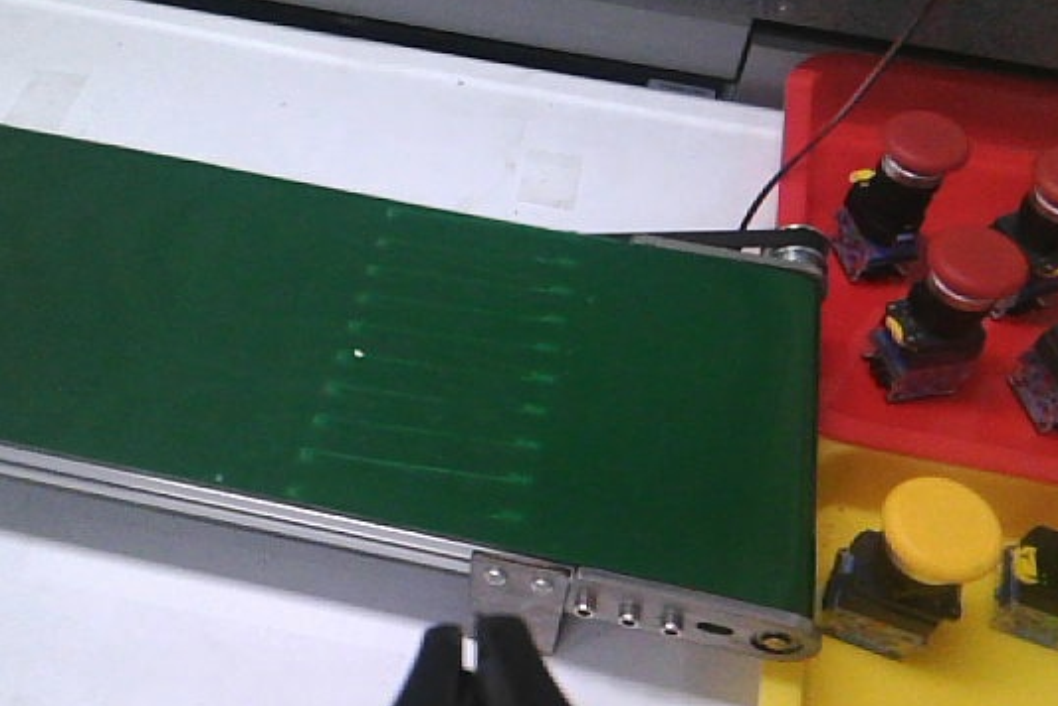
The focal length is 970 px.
**How long would a straight line from the yellow button seen at column 942, row 532 to the red button seen at column 924, row 141 be? Use a full sentence.**
The estimated distance from the red button seen at column 924, row 141 to the yellow button seen at column 942, row 532 is 7.6 inches.

**Can I get the width of the yellow button seen at column 942, row 532? Use a full sentence.**
The span of the yellow button seen at column 942, row 532 from edge to edge is 1.4 inches.

**What distance separates the red button seen at column 924, row 141 from the camera? Use a full sentence.**
From the viewpoint of this photo, the red button seen at column 924, row 141 is 16.6 inches away.

**What does the red button seen at column 924, row 141 measure across? Use a full sentence.**
Side to side, the width of the red button seen at column 924, row 141 is about 1.3 inches.

